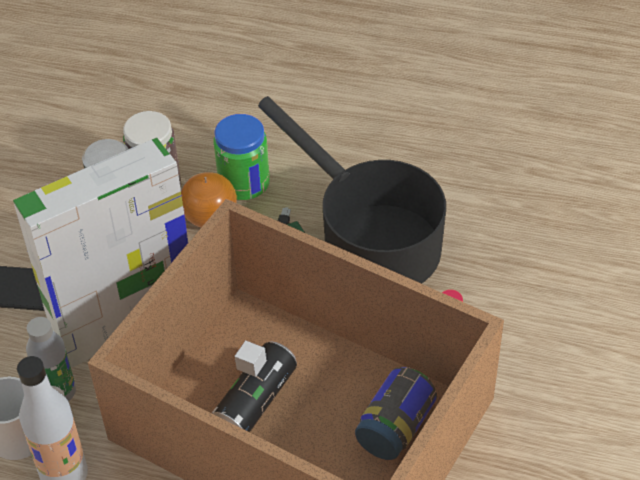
- the jar at pixel (242, 155)–the surface at (116, 147) distance: 0.18 m
- the box at pixel (103, 242) camera distance: 1.69 m
- the box at pixel (103, 242) to the bottle at pixel (51, 355) dist: 0.16 m
